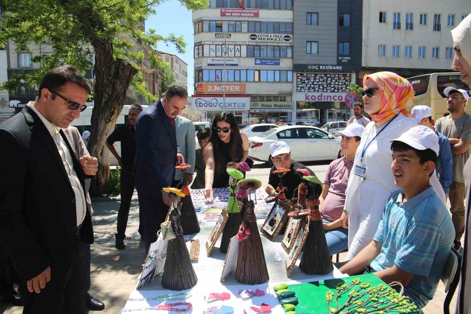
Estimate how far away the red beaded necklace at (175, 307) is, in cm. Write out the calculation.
Edges: (155, 307), (192, 307)
True size ≈ 17.3 cm
Apparent size = 192 - 155 = 37 px
Focal length ≈ 320 px
Distance from the camera = focal length · true size / apparent size = 320 · 17.3 / 37 = 149.6 cm
